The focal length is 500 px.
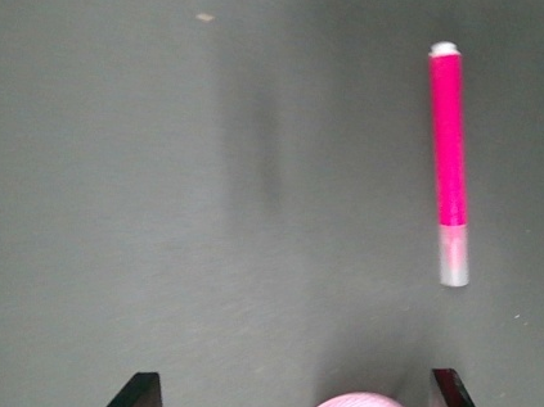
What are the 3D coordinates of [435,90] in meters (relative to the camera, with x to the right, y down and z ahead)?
(0.089, -0.062, 0.264)

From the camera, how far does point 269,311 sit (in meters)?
0.30

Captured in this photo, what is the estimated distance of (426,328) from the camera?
293 mm

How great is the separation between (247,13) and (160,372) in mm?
214

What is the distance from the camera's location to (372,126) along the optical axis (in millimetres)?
276

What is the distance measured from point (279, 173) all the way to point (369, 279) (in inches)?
3.21

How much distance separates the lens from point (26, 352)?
308 millimetres

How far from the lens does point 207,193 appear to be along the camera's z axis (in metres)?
0.29

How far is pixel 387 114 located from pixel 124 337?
0.659 ft

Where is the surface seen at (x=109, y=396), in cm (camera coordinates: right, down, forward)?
(-9.7, 11.7, 31.0)

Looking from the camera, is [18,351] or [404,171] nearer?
[404,171]

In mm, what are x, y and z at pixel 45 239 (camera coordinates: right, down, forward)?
(-127, 21, 296)

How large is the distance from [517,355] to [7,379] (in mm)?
310

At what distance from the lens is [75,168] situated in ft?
0.95

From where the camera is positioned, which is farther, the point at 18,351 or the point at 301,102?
the point at 18,351

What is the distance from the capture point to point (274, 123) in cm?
27.9

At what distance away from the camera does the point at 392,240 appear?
28.6 cm

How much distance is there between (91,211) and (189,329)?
0.288 feet

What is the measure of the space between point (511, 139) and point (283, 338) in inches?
6.98

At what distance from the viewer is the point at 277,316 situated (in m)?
0.30

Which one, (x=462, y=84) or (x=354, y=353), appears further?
(x=354, y=353)
